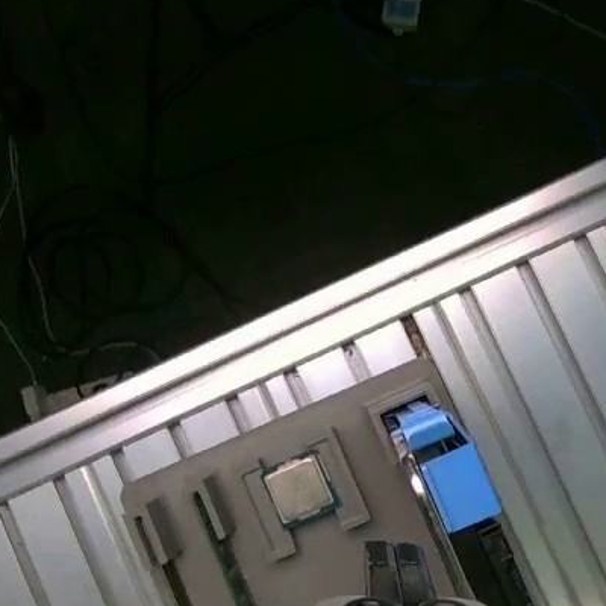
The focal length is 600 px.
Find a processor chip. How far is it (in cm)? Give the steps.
Location: (297, 484)
Edge pixels: (287, 461), (311, 516)
Span in pixels = sqrt((311 - 287)^2 + (516 - 461)^2) = 60 px
Actual span ≈ 3.5 cm
Depth = focal length * actual span / span in pixels = 600 * 3.5 / 60 = 35.0 cm
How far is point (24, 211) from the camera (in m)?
1.248
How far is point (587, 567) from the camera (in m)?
0.364
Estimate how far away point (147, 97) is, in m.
1.246
